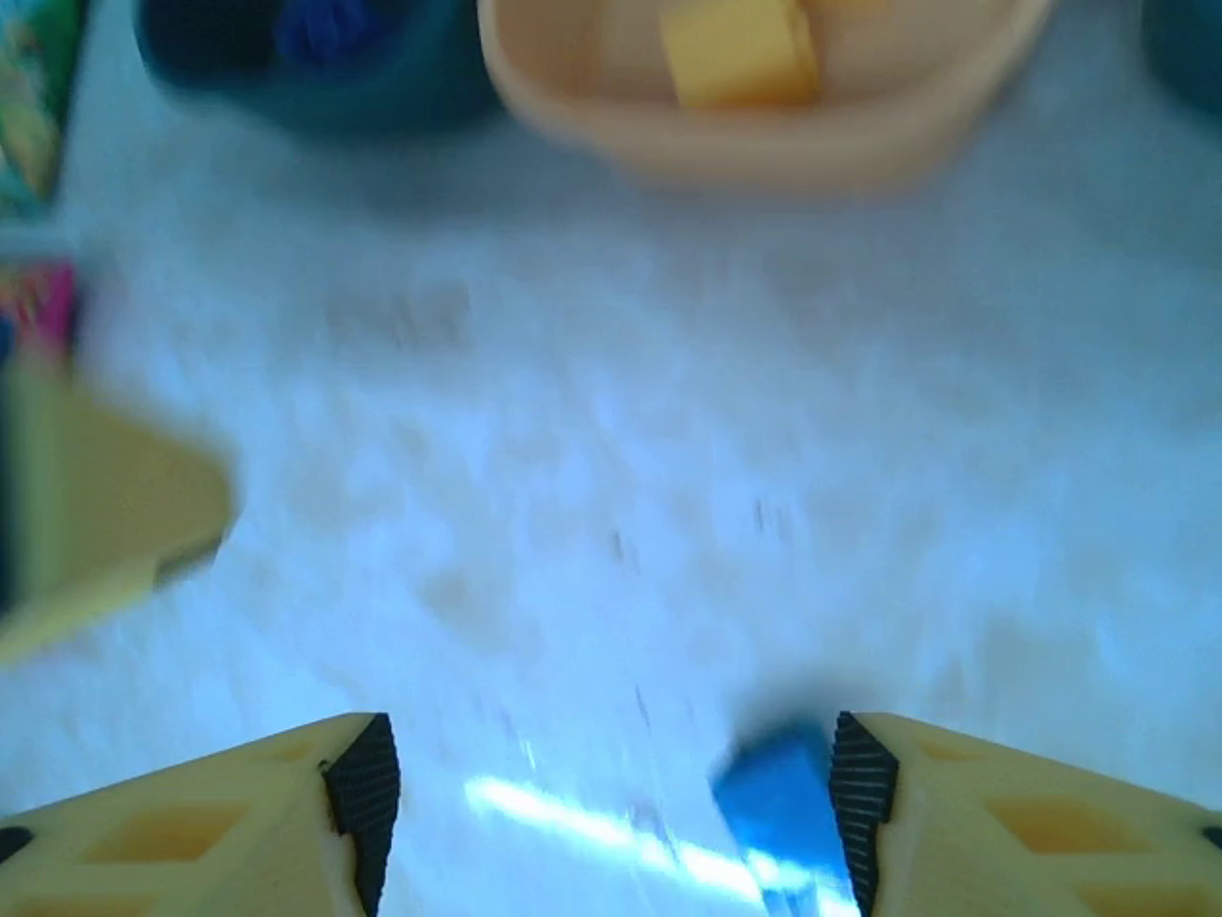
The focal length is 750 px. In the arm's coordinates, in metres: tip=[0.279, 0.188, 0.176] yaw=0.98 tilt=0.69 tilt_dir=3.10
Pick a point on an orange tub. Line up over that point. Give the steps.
Orange tub: pixel (913, 67)
Spot straight below the gripper: (814, 630)
Gap right in the image: about 0.040 m
Gap up in the image: about 0.182 m
Image right, in the arm's axes = (cos(yaw), sin(yaw)) = (cos(0.98), sin(0.98)) = (0.557, 0.830)
Image up, in the arm's axes = (-sin(yaw), cos(yaw)) = (-0.830, 0.557)
Move = gap right * image right + gap up * image up = 0.040 * (0.557, 0.830) + 0.182 * (-0.830, 0.557) = (-0.129, 0.135) m
New position = tip + move = (0.279, 0.188) + (-0.129, 0.135) = (0.150, 0.323) m
Length of the move = sqrt((-0.129)^2 + 0.135^2) = 0.187 m
Lined up to begin with (within 0.02 m)? 0.187 >= 0.02, so no
